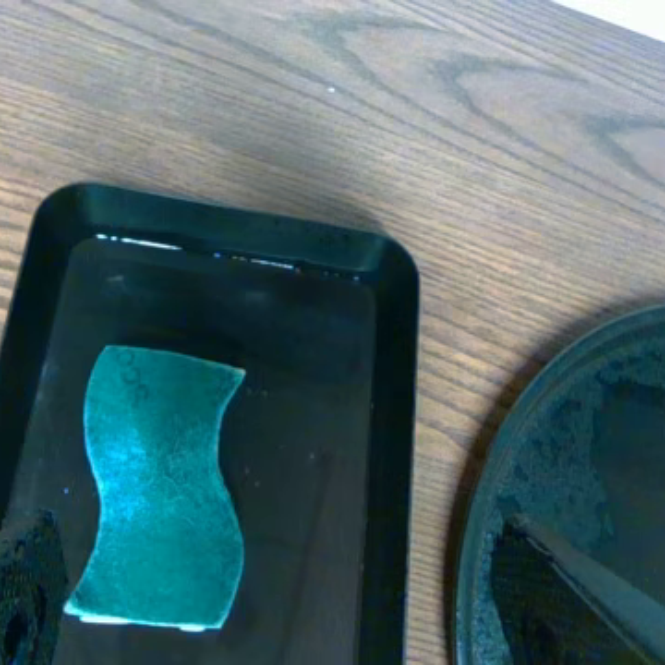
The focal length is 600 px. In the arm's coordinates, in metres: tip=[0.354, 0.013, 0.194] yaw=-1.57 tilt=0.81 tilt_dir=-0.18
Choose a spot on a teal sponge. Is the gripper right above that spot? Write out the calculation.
Teal sponge: pixel (161, 573)
Spot straight below the gripper: (203, 542)
Offset right in the picture ≈ -0.016 m
Offset up in the picture ≈ -0.012 m
Picture right, in the arm's axes = (cos(yaw), sin(yaw)) = (cos(-1.57), sin(-1.57)) = (0.001, -1.000)
Picture up, in the arm's axes = (-sin(yaw), cos(yaw)) = (1.000, 0.001)
Move = offset right × picture right + offset up × picture up = -0.016 × (0.001, -1.000) + (-0.012) × (1.000, 0.001) = (-0.012, 0.016) m
Target = tip + move = (0.354, 0.013) + (-0.012, 0.016) = (0.342, 0.029) m
Length of the move = √((-0.012)² + 0.016²) = 0.02000 m
Lined up (within 0.02 m)? 0.02000 ≥ 0.02, so no
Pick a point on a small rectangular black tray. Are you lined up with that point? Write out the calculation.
Small rectangular black tray: pixel (268, 294)
Spot straight below the gripper: (203, 542)
Offset right in the picture ≈ 0.031 m
Offset up in the picture ≈ 0.127 m
Picture right, in the arm's axes = (cos(yaw), sin(yaw)) = (cos(-1.57), sin(-1.57)) = (0.001, -1.000)
Picture up, in the arm's axes = (-sin(yaw), cos(yaw)) = (1.000, 0.001)
Move = offset right × picture right + offset up × picture up = 0.031 × (0.001, -1.000) + 0.127 × (1.000, 0.001) = (0.127, -0.031) m
Target = tip + move = (0.354, 0.013) + (0.127, -0.031) = (0.481, -0.018) m
Length of the move = √(0.127² + (-0.031)²) = 0.131 m
Lined up (within 0.02 m)? 0.131 ≥ 0.02, so no
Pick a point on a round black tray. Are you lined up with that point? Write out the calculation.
Round black tray: pixel (664, 425)
Spot straight below the gripper: (203, 542)
Offset right in the picture ≈ 0.259 m
Offset up in the picture ≈ 0.064 m
Picture right, in the arm's axes = (cos(yaw), sin(yaw)) = (cos(-1.57), sin(-1.57)) = (0.001, -1.000)
Picture up, in the arm's axes = (-sin(yaw), cos(yaw)) = (1.000, 0.001)
Move = offset right × picture right + offset up × picture up = 0.259 × (0.001, -1.000) + 0.064 × (1.000, 0.001) = (0.064, -0.259) m
Target = tip + move = (0.354, 0.013) + (0.064, -0.259) = (0.418, -0.246) m
Length of the move = √(0.064² + (-0.259)²) = 0.267 m
Lined up (within 0.02 m)? 0.267 ≥ 0.02, so no
